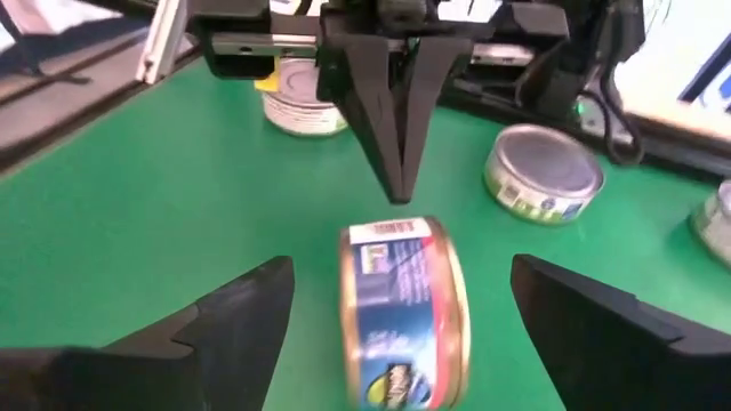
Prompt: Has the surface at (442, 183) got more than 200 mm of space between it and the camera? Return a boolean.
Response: True

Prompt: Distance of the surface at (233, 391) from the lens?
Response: About 7.1 cm

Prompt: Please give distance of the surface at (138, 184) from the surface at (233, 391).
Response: About 23.3 cm

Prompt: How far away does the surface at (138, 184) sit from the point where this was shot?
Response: About 25.5 cm

